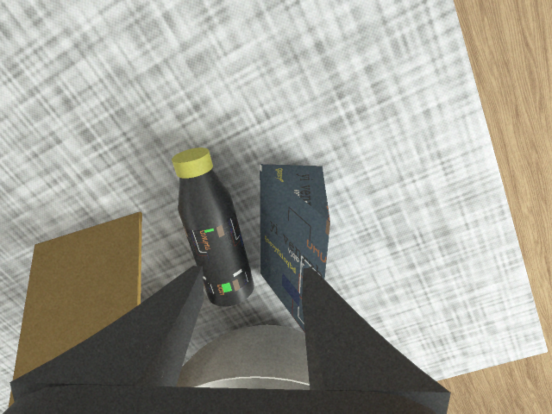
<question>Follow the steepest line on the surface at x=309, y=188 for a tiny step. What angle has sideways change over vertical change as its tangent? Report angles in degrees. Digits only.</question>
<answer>0</answer>
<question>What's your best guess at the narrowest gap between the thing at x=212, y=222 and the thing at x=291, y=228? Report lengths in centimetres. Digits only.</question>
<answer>1.2</answer>
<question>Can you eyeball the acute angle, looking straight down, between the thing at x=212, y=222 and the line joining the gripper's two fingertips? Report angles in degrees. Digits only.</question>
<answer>79</answer>
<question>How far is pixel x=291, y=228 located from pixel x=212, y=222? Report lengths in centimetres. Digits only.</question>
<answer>6.4</answer>
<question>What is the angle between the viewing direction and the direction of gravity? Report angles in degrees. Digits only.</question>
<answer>30</answer>
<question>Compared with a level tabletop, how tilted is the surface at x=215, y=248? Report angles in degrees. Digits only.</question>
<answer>13</answer>
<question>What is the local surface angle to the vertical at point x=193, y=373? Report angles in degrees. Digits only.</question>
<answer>5</answer>
